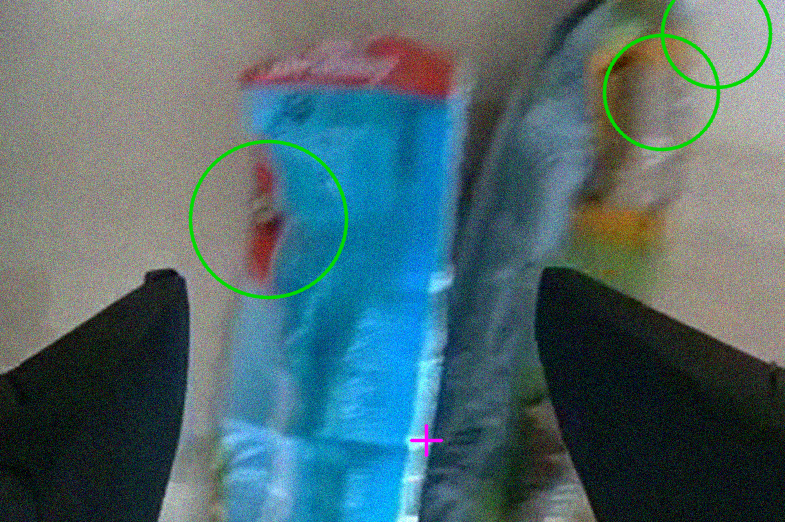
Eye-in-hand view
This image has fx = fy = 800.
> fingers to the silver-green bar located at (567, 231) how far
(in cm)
3.3 centimetres, roughly.
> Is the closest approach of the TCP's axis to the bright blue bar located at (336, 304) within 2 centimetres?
yes
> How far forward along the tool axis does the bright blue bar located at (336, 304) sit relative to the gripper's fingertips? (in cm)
0.6 centimetres forward.
